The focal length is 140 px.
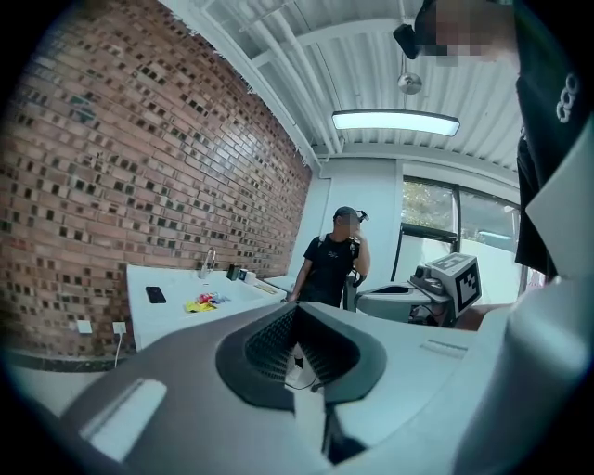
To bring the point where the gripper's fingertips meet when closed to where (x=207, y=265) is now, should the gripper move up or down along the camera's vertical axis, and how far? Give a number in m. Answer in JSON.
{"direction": "down", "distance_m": 0.168}

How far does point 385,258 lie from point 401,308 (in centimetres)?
171.3

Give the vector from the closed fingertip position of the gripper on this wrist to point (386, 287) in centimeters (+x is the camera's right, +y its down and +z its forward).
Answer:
(13.8, 3.0, 8.9)

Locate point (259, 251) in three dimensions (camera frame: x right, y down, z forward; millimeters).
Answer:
(-405, 177, 1504)

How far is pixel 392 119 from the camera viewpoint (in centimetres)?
90.9

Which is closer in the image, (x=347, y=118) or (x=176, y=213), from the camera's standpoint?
(x=176, y=213)

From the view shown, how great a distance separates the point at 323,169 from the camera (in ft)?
7.199

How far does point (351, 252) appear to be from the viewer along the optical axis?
1.125 m

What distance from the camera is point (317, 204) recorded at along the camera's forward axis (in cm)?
212.3

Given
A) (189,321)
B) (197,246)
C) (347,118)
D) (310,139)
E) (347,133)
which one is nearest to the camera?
(189,321)

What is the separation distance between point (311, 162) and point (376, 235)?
4.784 feet

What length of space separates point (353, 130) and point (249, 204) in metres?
1.798

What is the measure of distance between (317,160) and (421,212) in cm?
177.2

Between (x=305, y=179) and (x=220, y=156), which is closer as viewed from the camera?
(x=220, y=156)

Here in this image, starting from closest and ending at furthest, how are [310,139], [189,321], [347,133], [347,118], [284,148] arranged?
[189,321], [347,118], [284,148], [347,133], [310,139]

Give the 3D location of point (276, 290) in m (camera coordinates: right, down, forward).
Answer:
(-0.172, 0.470, 1.142)

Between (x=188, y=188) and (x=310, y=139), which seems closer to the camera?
(x=188, y=188)

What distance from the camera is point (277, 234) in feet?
5.719

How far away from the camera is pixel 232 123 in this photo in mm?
889

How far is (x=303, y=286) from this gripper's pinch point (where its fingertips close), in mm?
1153

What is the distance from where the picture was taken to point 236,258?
1.241 m

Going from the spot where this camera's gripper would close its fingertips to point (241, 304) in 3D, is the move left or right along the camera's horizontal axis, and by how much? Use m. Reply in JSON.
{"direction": "left", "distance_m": 0.313}

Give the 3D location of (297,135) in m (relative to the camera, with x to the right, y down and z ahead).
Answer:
(0.013, -1.239, 1.529)

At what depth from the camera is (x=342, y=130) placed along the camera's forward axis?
1.718 m

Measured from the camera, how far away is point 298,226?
7.139ft

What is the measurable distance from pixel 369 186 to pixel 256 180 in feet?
5.055

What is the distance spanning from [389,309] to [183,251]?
1.112 metres
